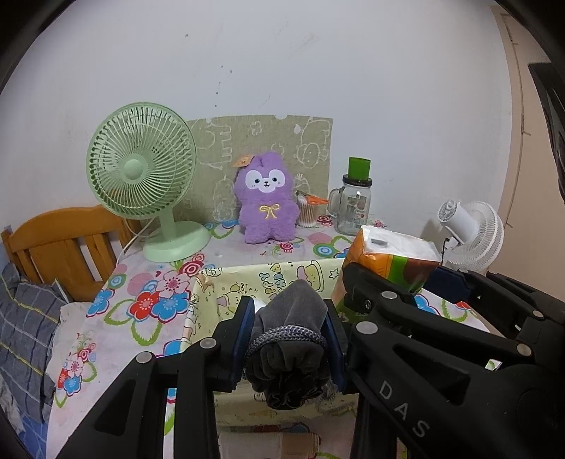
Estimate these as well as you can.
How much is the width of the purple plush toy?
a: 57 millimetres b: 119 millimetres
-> b
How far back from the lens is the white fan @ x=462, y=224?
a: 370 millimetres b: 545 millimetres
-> b
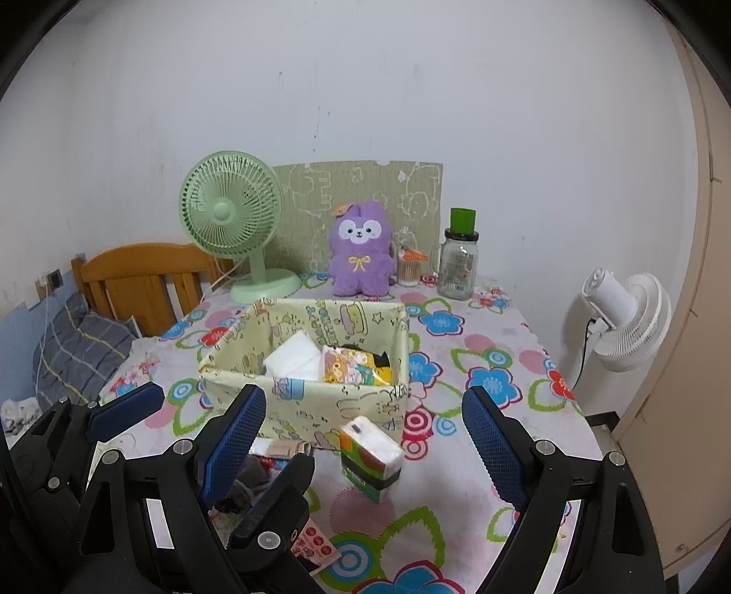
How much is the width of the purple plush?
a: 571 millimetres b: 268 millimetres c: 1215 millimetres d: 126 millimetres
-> d
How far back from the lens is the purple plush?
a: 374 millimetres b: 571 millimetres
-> b
